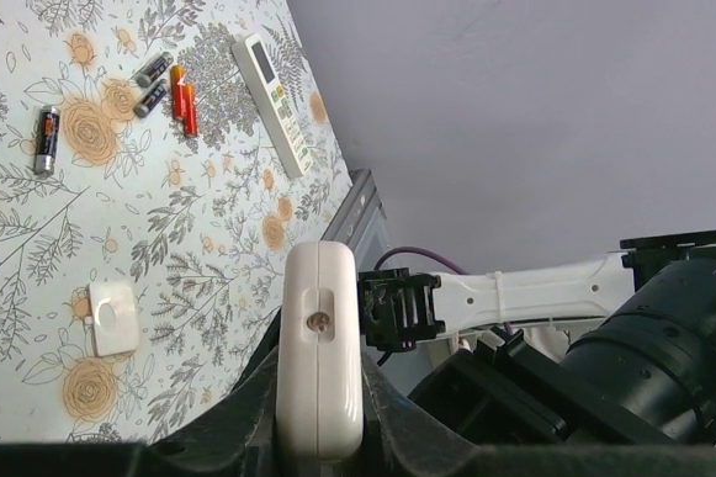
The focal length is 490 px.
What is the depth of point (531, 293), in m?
0.473
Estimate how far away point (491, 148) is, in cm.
67.2
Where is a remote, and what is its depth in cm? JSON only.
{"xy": [252, 56], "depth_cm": 47.1}
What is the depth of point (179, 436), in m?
0.079
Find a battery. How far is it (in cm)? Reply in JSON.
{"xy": [51, 114], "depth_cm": 29.0}
